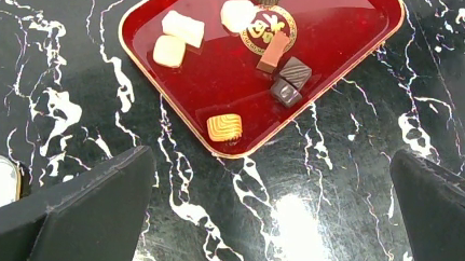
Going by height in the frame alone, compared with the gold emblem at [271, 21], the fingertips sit lower.
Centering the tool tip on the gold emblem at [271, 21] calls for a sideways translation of 7 mm left.
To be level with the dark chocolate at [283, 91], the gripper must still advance 164 mm.
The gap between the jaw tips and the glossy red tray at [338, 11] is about 301 mm.
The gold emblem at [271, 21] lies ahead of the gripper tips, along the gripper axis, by 245 mm.
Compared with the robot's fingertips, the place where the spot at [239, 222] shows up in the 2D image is lower.
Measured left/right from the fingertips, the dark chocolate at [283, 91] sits 5 mm right.
